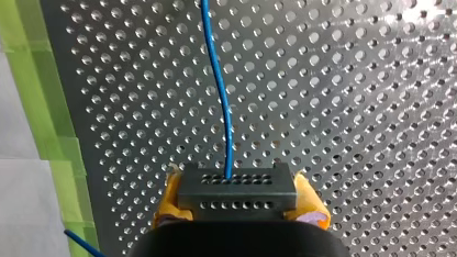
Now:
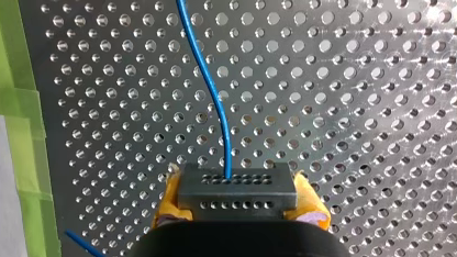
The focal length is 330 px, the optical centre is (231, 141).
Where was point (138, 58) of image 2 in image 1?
[161, 104]
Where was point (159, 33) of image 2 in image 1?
[177, 82]
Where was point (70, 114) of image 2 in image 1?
[106, 154]
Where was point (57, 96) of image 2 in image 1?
[94, 140]
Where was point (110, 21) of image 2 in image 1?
[135, 76]
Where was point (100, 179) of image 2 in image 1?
[135, 205]
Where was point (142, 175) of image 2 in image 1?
hidden
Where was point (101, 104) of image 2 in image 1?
[132, 143]
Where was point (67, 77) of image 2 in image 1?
[102, 124]
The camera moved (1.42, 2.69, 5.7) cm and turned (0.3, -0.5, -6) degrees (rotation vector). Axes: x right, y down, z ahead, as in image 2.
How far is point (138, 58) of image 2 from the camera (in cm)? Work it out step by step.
Same point in image 1: (161, 104)
Lens distortion: small
With the camera's turn undone = (161, 104) rotated by (-0.3, 0.5, 6) degrees = (168, 99)
Parallax in y = 99 - 58 = 41 px
Pixels from centre = 99 - 141 = -42 px
Depth = (focal length * move down - pixels from centre * move ahead) / parallax = (330 * 2.69 - (-42) * 5.7) / 41 = (887.7 - (-239.4)) / 41 = 1127.1 / 41 = 27.5 cm
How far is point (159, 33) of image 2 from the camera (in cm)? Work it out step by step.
Same point in image 1: (177, 82)
Lens distortion: small
With the camera's turn undone = (177, 82) rotated by (-0.3, 0.5, 6) degrees = (186, 79)
Parallax in y = 79 - 33 = 46 px
Pixels from centre = 79 - 141 = -62 px
Depth = (focal length * move down - pixels from centre * move ahead) / parallax = (330 * 2.69 - (-62) * 5.7) / 46 = (887.7 - (-353.4)) / 46 = 1241.1 / 46 = 27.0 cm
